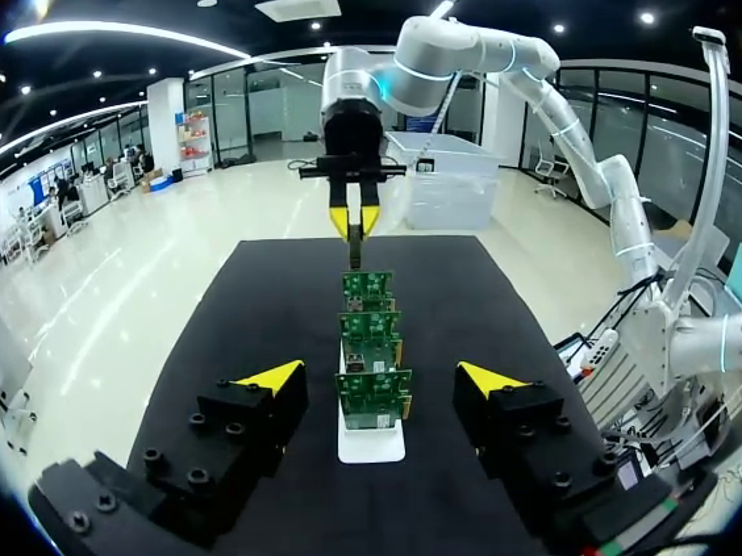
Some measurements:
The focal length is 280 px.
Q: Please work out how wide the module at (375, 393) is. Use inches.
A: About 2.7 inches.
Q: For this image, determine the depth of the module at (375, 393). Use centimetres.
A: About 23.6 centimetres.
